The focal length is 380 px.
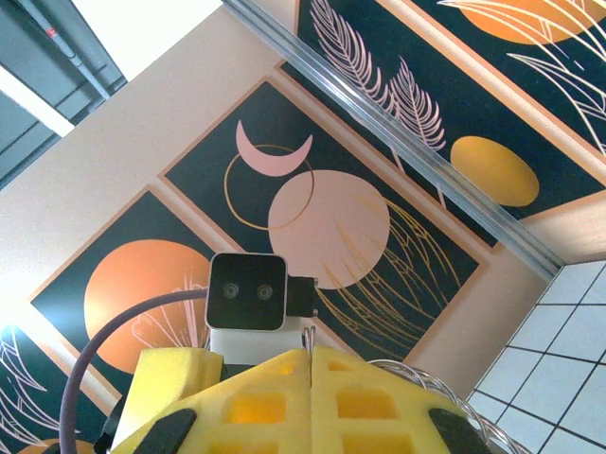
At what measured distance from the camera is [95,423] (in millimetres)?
678

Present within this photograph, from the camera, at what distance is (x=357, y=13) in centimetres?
63.8

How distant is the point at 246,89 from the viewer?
81.8cm

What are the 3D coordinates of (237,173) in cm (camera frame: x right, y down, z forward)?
(-13.7, -12.0, 78.4)

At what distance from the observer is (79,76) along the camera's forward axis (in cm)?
296.3

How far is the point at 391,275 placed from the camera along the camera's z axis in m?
0.76

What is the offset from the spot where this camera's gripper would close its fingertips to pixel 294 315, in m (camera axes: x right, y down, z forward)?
(-0.007, 0.011, 0.110)

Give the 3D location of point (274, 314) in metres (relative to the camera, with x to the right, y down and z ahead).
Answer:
(-0.015, 0.045, 0.201)

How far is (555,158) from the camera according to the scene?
57.4 centimetres

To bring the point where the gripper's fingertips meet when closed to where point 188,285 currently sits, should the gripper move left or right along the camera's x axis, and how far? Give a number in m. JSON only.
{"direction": "left", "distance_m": 0.226}

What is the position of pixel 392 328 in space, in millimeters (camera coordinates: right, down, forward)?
(178, 194, 739)

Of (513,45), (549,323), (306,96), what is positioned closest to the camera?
(513,45)

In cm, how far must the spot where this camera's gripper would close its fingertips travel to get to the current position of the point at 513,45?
55.2

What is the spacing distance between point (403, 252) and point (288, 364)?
72.4 centimetres

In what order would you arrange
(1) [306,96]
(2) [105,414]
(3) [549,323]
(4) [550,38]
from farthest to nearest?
(1) [306,96] > (2) [105,414] > (3) [549,323] > (4) [550,38]

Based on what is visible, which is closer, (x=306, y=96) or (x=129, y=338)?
(x=129, y=338)

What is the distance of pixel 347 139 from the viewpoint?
812mm

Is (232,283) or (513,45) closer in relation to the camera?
(232,283)

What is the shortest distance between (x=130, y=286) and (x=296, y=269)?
0.33 metres

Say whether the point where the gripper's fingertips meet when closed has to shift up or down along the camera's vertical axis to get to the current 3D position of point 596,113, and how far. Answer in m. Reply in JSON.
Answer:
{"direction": "up", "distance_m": 0.186}

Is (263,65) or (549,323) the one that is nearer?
(549,323)

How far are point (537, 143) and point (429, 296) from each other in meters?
0.34

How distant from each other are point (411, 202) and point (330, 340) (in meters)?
0.33

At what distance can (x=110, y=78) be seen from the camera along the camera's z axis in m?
3.02

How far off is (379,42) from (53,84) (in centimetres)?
313.9

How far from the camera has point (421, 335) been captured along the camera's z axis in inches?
29.09
